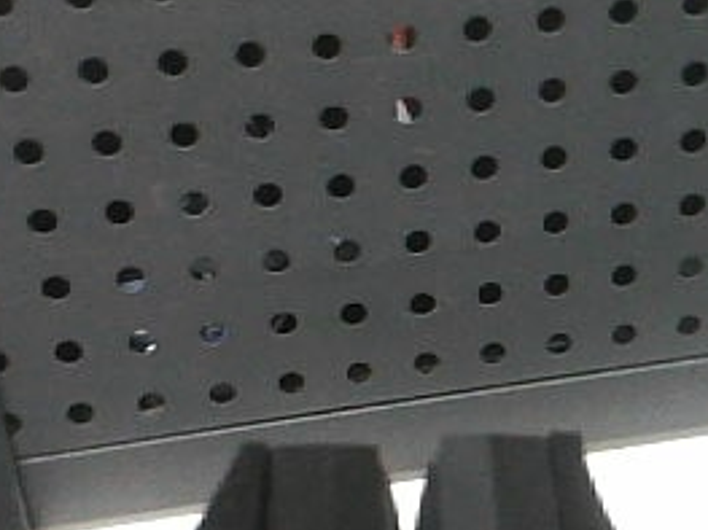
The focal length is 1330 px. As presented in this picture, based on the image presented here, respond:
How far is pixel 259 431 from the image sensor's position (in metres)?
0.308

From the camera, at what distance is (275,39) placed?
0.265m

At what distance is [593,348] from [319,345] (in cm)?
6.4

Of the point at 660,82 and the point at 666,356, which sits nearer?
the point at 660,82

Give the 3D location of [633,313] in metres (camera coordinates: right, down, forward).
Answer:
(0.064, 0.011, 0.304)

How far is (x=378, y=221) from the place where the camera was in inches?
11.23

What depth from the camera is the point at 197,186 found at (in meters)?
0.278

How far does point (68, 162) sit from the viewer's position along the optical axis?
0.896 ft

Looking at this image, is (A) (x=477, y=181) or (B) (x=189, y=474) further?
(B) (x=189, y=474)

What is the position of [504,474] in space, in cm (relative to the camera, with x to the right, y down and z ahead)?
(1.2, 1.6, 10.2)

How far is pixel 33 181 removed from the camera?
0.274 meters

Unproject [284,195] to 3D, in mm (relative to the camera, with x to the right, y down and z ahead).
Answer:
(-15, -15, 280)

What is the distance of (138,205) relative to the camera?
10.97 inches

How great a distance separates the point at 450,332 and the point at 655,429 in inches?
2.34

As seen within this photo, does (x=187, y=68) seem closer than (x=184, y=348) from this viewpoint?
Yes

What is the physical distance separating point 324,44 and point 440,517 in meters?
0.185

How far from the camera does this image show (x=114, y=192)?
0.277 metres

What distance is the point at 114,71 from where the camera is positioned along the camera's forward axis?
0.266 m

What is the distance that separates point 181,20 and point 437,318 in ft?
0.289

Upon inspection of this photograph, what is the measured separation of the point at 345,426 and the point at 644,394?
0.233ft
